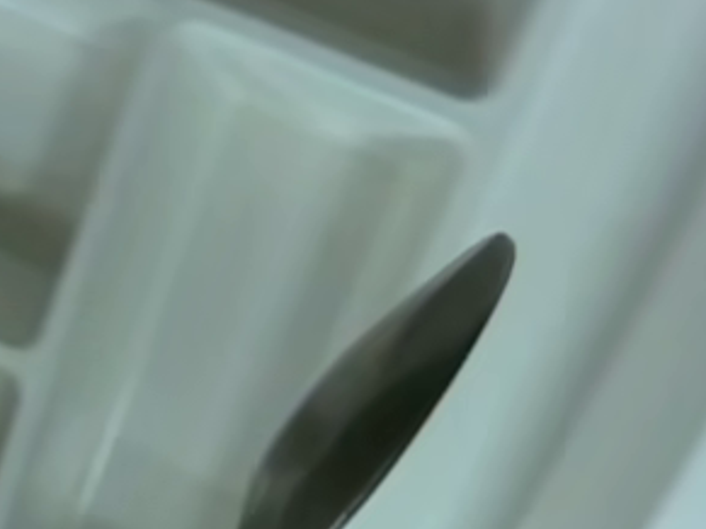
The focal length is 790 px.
Question: What's the depth of point (200, 234) in this frame (millimeters)? Reply in plain English.
Answer: The image puts point (200, 234) at a depth of 245 mm.

Question: Where along the depth axis is point (294, 207), counting from the camera (millimeters)? Reply in plain English.
Answer: The distance between the lens and point (294, 207) is 244 mm.

Question: Compute the depth of point (697, 18) in camera coordinates. Give it in millimeters. Reply in plain English.
Answer: The camera is separated from point (697, 18) by 233 mm.

Question: How far is point (336, 6) from me, looking through this camera (millimeters)? Reply in plain English.
Answer: The distance between the lens and point (336, 6) is 237 mm.

